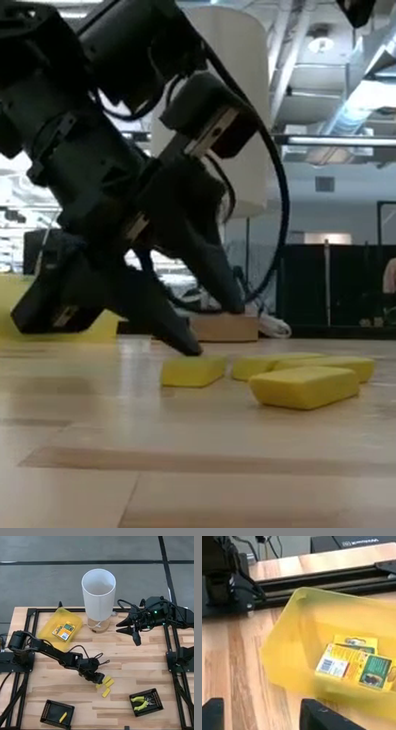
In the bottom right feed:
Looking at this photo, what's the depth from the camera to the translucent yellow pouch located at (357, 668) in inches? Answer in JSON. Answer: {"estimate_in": 21.5}
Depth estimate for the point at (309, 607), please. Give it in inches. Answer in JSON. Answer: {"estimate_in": 25.8}
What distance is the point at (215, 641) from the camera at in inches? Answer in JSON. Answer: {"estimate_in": 24.9}
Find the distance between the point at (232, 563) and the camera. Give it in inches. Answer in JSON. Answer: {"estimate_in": 25.2}
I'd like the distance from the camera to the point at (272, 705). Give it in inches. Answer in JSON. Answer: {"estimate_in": 20.9}
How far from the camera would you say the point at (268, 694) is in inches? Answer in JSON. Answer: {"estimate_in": 21.6}
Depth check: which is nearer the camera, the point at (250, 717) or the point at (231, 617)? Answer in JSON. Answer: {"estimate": "point at (250, 717)"}
